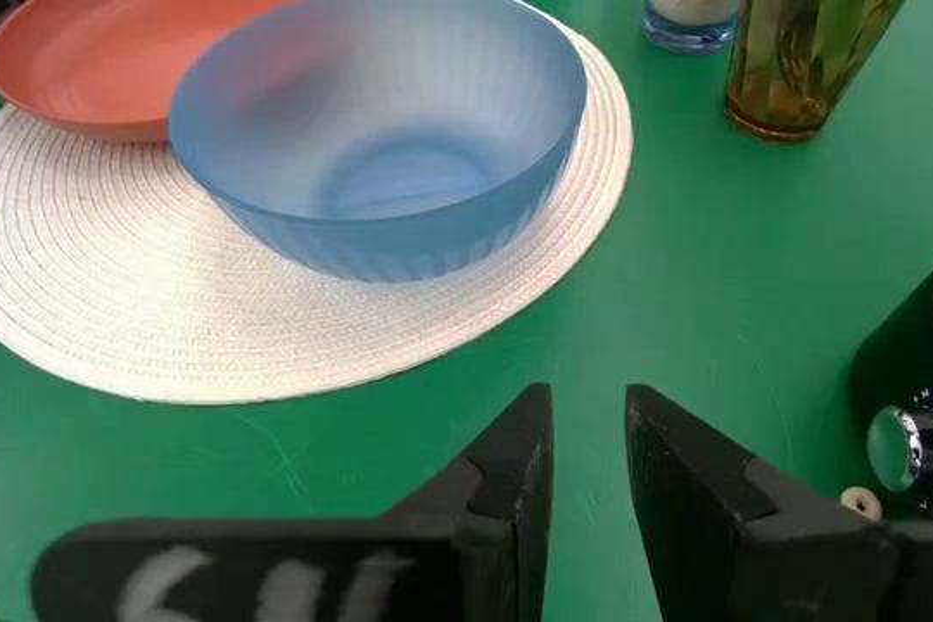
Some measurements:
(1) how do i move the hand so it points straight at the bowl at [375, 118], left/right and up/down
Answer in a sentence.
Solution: Move 0.100 m left and 0.048 m up to align with the bowl at [375, 118].
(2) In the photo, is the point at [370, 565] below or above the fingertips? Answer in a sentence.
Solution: In the photo, the point at [370, 565] is below the fingertips.
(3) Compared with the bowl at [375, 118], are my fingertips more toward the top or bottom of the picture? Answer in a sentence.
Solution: The fingertips are closer to the bottom edge than the bowl at [375, 118].
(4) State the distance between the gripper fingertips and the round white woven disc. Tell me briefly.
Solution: Estimated at 0.244 m.
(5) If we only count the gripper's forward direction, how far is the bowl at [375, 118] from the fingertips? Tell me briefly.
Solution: Around 0.235 m forward.
